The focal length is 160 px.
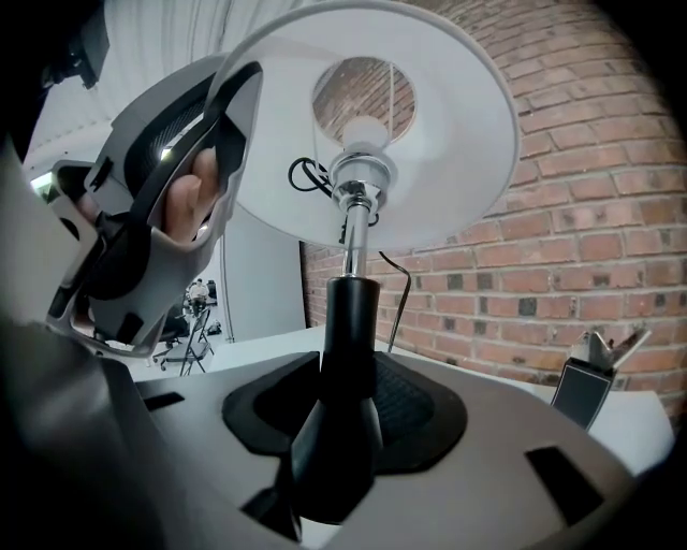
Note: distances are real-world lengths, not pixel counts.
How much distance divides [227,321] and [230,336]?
97mm

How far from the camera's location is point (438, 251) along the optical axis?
417 millimetres

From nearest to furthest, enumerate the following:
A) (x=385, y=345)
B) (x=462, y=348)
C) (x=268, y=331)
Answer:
1. (x=462, y=348)
2. (x=385, y=345)
3. (x=268, y=331)

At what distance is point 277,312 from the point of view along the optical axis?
3.353ft

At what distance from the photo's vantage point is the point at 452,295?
1.280 feet

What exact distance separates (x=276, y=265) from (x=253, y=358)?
65.0cm

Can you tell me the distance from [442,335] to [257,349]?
0.68 m

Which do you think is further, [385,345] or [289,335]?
[289,335]

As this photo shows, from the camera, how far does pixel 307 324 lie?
119.7cm

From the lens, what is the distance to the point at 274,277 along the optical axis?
3.362 feet

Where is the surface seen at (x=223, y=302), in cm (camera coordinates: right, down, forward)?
(-72.8, 17.4, 83.2)

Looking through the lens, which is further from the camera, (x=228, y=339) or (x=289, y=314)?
(x=289, y=314)

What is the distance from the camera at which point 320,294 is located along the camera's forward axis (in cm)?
104.3

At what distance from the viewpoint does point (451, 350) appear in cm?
38.9

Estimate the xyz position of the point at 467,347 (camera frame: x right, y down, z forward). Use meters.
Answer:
(0.329, 0.199, 0.352)

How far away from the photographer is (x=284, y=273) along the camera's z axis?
1071mm

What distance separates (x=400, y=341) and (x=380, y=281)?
0.755 feet

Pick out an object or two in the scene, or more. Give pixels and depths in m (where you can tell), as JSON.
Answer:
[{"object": "bulb", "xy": [365, 132]}, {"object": "black stem", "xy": [349, 323], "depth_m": 0.096}, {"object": "chrome rod", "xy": [351, 235]}]
